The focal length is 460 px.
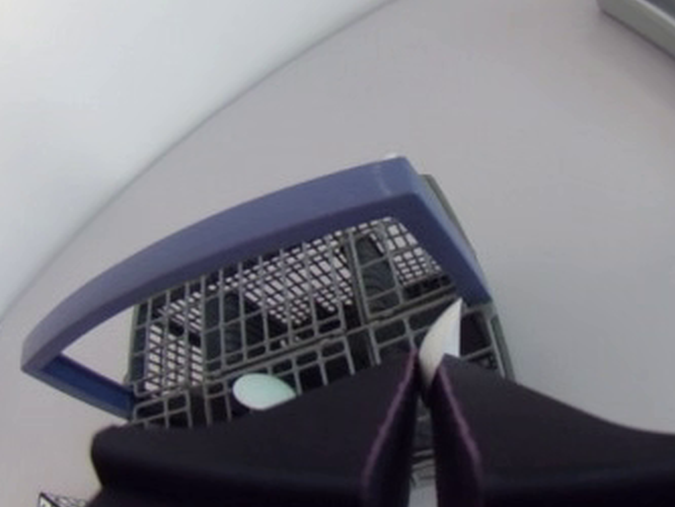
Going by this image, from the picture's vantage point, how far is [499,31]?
0.46 metres

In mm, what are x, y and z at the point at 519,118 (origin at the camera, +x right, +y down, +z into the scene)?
(164, -125, 384)

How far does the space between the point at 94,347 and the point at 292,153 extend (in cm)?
32.7

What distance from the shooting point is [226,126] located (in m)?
0.57

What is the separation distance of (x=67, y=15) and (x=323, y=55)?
0.34 metres

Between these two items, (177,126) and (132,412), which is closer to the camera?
(132,412)

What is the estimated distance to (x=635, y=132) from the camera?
1.067ft

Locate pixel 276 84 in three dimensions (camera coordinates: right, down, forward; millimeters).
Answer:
(-85, -219, 572)

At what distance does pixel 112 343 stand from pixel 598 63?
600 millimetres

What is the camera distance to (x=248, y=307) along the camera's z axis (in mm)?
267

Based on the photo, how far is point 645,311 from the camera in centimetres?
26.2

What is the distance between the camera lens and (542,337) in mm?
289

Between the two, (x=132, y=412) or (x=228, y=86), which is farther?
(x=228, y=86)

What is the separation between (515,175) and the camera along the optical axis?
358 mm

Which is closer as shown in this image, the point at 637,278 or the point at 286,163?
the point at 637,278

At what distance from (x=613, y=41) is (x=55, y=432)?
0.78 metres

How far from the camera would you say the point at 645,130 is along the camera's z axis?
32.2 cm

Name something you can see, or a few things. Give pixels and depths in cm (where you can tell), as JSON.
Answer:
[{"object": "blue handle", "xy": [242, 248], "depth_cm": 14.4}, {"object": "white utensil", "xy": [440, 337]}]
